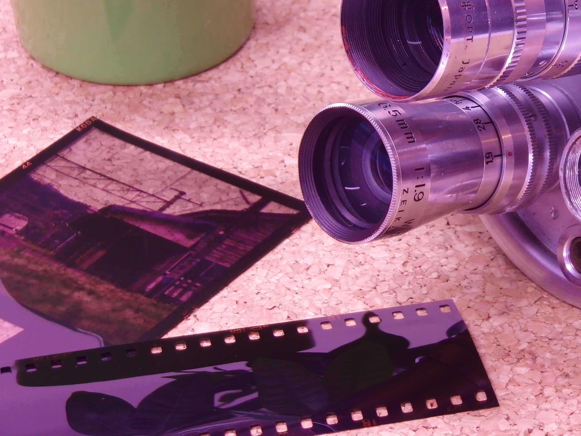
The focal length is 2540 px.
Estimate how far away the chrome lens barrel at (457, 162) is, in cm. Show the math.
Edge pixels: (298, 157), (579, 125)
True size ≈ 5.4 cm
Size in pixels = √((579 - 298)² + (157 - 125)²) = 283 px
Distance from the camera = focal length · true size / size in pixels = 2540 · 5.4 / 283 = 48.5 cm
